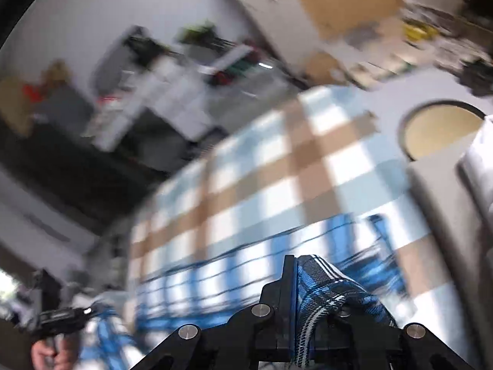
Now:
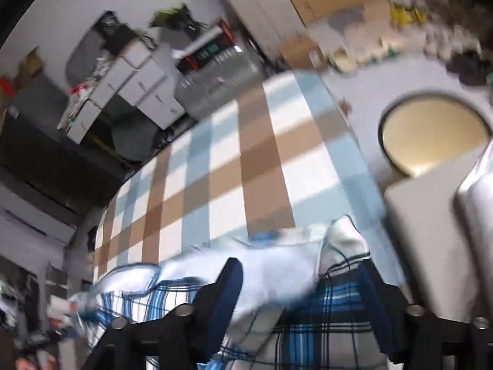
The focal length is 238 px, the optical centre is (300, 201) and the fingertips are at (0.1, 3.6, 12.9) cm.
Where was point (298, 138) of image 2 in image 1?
[335, 138]
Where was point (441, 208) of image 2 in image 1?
[449, 172]
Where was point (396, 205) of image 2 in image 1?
[420, 173]
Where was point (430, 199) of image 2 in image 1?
[441, 166]
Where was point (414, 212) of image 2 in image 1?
[430, 175]
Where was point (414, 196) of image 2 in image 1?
[429, 165]
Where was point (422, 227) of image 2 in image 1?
[437, 184]
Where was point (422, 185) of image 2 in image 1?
[434, 159]
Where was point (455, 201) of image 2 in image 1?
[459, 168]
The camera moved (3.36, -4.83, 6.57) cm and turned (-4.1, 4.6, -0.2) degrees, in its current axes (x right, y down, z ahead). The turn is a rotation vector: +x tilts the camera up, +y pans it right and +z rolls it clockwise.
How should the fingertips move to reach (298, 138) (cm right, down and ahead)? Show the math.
Match in image 1: (335, 138)
Lens distortion: too large to triangulate
Depth by eye ≈ 30.8 cm
Right of the camera ≈ -0.3 cm
Down from the camera ≈ -8.3 cm
From the fingertips = (right, down, depth) - fingertips = (-0.3, -8.3, 30.8) - (0.1, 3.6, 12.9) = (-0.4, -11.9, 17.9) cm
Would the fingertips close on that exact spot? no
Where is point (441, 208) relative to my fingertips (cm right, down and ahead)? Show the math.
Match in image 1: (449, 172)
Lens distortion: too large to triangulate
Depth by eye ≈ 15.1 cm
Right of the camera ≈ 10.3 cm
Down from the camera ≈ 0.5 cm
From the fingertips = (right, down, depth) - fingertips = (10.3, 0.5, 15.1) - (0.1, 3.6, 12.9) = (10.2, -3.1, 2.2) cm
Would the fingertips close on that exact spot? no
